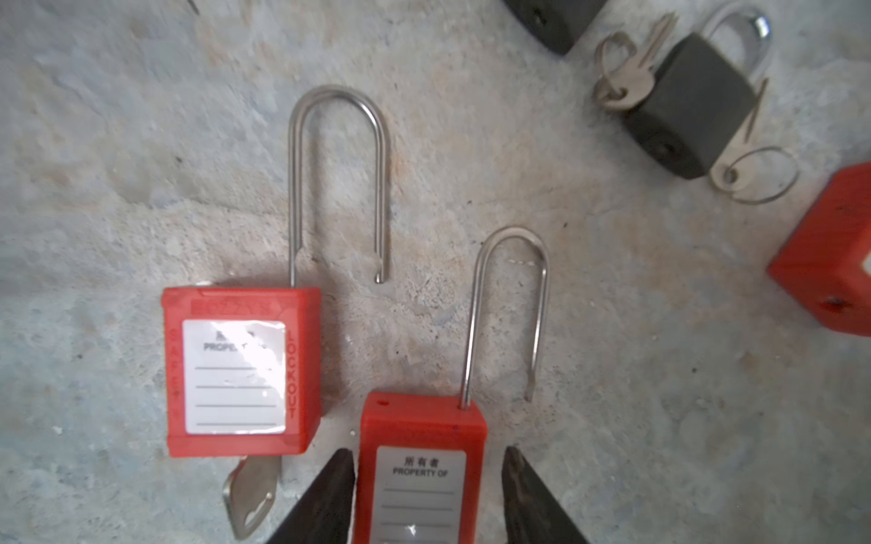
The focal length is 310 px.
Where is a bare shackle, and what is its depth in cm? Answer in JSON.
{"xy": [506, 233], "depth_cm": 10.8}
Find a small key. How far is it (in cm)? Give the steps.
Position in the image: (624, 87)
Edge pixels: (598, 46), (652, 65)
Apparent size = sqrt((652 - 598)**2 + (65 - 46)**2) = 57 px
Physical size ~ 1.9 cm
Depth = focal length * physical size / apparent size = 310 * 1.9 / 57 = 10.3 cm
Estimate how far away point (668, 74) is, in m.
0.10
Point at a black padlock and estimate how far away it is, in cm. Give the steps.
Position in the image: (685, 123)
Edge pixels: (667, 55), (748, 114)
Apparent size = sqrt((748 - 667)**2 + (114 - 55)**2) = 100 px
Physical size ~ 3.2 cm
Depth = focal length * physical size / apparent size = 310 * 3.2 / 100 = 9.9 cm
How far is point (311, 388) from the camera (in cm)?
9.7
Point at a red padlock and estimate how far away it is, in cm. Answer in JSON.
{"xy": [422, 435], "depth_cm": 9.2}
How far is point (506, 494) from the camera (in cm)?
8.9
